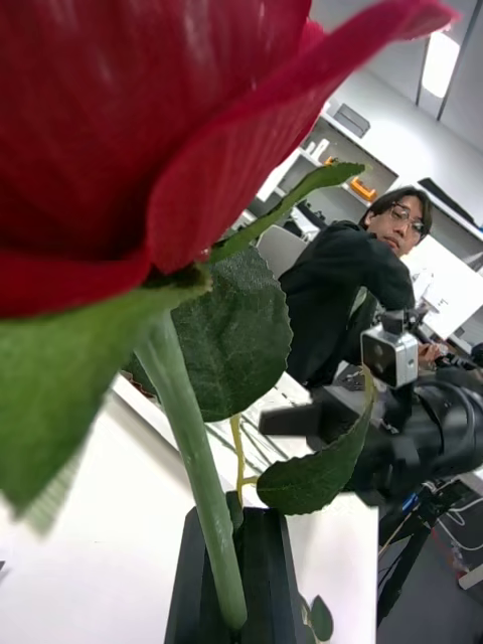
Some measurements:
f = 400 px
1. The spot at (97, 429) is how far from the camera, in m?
It's roughly 0.538 metres from the lens.
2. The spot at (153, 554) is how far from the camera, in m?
It's roughly 0.450 metres from the lens.
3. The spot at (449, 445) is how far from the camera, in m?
It's roughly 0.328 metres from the lens.
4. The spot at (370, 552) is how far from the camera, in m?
It's roughly 0.698 metres from the lens.
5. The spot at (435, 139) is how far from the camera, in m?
It's roughly 4.698 metres from the lens.
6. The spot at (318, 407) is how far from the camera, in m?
It's roughly 0.357 metres from the lens.
